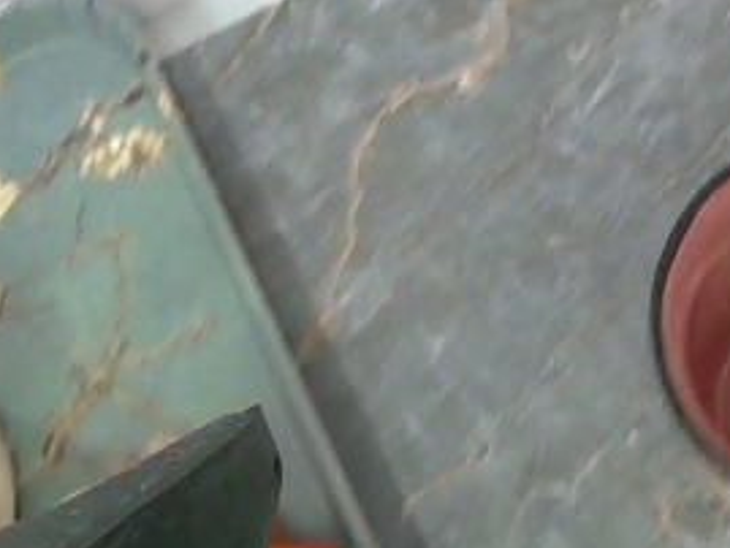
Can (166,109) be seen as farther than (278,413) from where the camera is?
Yes

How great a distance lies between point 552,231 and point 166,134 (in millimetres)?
140

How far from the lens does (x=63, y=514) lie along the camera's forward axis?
113mm

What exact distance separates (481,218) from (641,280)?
5.8cm

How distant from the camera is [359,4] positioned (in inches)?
16.78

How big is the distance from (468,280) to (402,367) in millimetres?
35

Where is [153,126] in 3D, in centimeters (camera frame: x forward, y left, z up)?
(43.2, 7.0, 5.1)

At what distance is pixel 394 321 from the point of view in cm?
38.6

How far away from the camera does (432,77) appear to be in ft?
1.338

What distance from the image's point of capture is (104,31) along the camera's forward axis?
0.440 metres

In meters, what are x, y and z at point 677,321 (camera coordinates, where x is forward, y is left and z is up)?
(0.244, -0.067, -0.010)

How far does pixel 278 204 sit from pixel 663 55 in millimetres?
139

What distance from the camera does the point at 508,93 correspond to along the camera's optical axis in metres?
0.397

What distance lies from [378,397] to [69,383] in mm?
104

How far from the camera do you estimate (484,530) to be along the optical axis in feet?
1.167

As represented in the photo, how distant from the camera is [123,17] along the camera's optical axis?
431 mm

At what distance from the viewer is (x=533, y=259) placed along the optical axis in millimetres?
376

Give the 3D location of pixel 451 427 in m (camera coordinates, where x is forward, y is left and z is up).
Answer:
(0.369, -0.028, -0.048)

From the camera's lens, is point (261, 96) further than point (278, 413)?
Yes

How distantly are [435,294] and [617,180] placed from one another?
0.070 m
